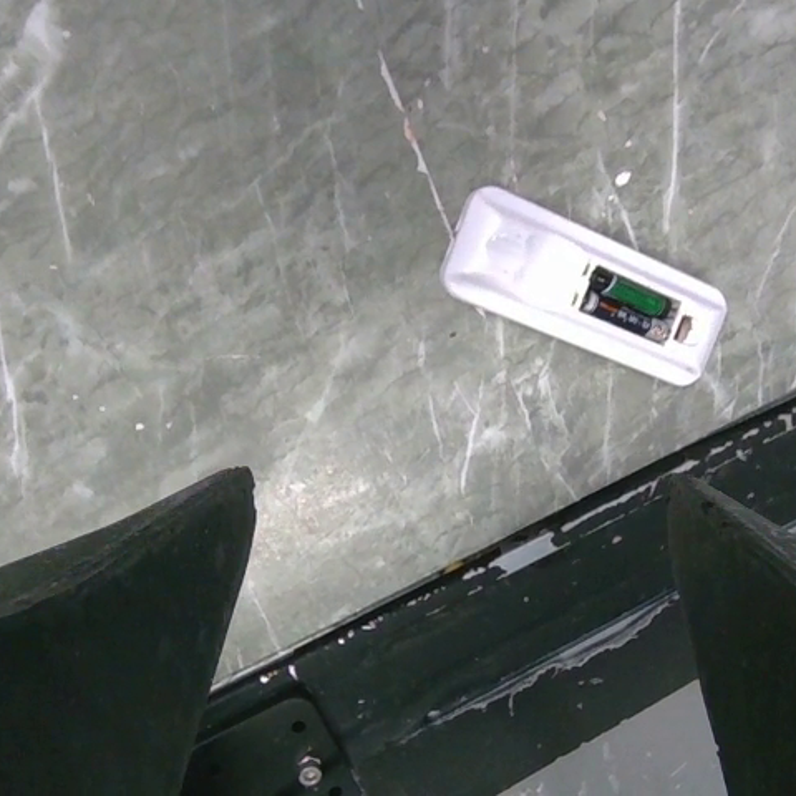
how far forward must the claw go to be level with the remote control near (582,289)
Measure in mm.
151
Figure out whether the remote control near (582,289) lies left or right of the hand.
right
